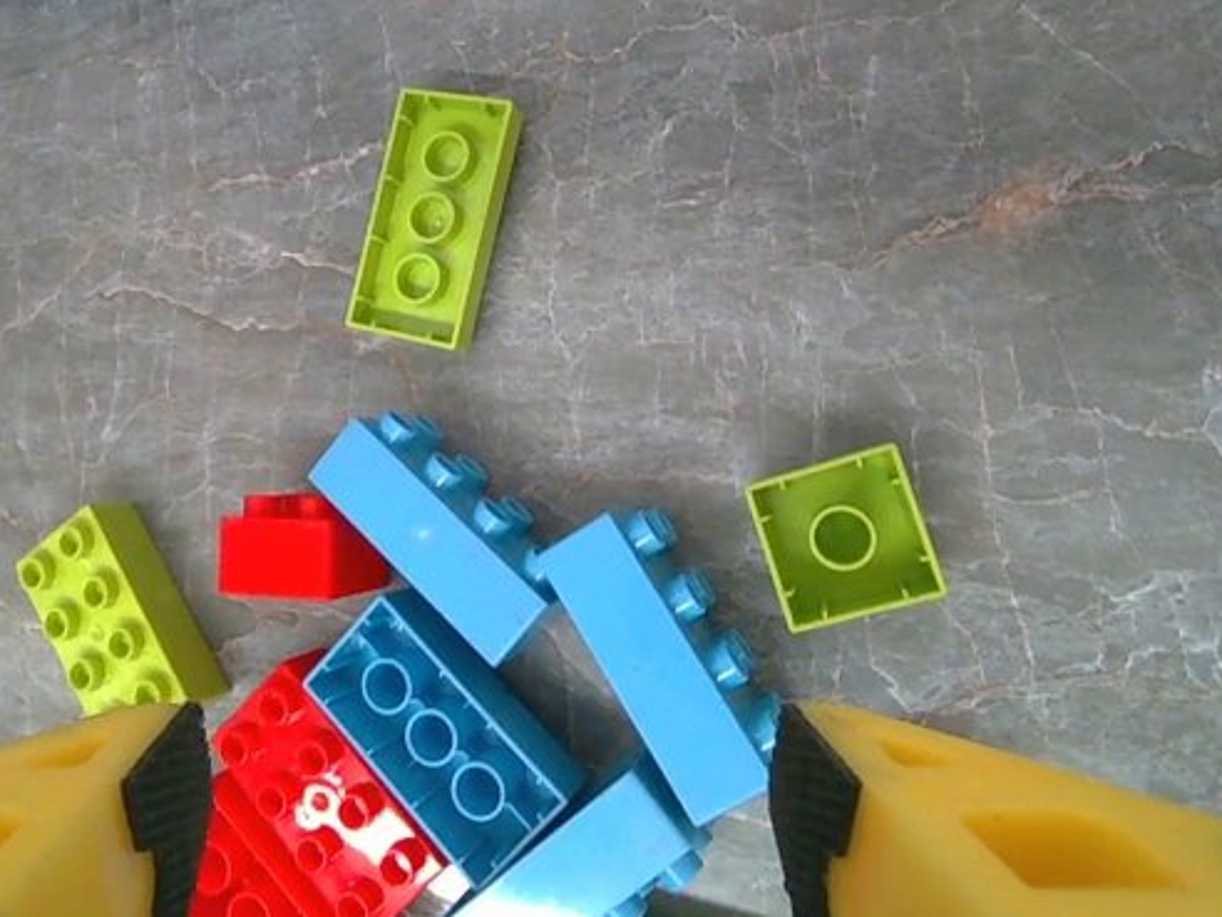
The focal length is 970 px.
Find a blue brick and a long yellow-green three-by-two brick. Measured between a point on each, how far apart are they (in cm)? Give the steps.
Blue brick: pixel (465, 756), depth ≈ 23.0 cm
Long yellow-green three-by-two brick: pixel (122, 632), depth ≈ 25.9 cm
Offset across the image ≈ 9.5 cm
Depth offset = 25.9 - 23.0 = 2.9 cm
Straight-line distance = √(offset across the image² + depth offset²) = √(9.5² + 2.9²) = 9.9 cm
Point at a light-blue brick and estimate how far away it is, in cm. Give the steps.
Pixel: (676, 669)
Opposite edges: (590, 522), (756, 796)
Span in pixels = √((756 - 590)² + (796 - 522)²) = 320 px
Actual span ≈ 6.3 cm
Depth = focal length · actual span / span in pixels = 970 · 6.3 / 320 = 19.1 cm
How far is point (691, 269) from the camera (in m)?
0.236
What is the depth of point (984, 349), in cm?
21.2
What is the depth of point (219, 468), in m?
0.279
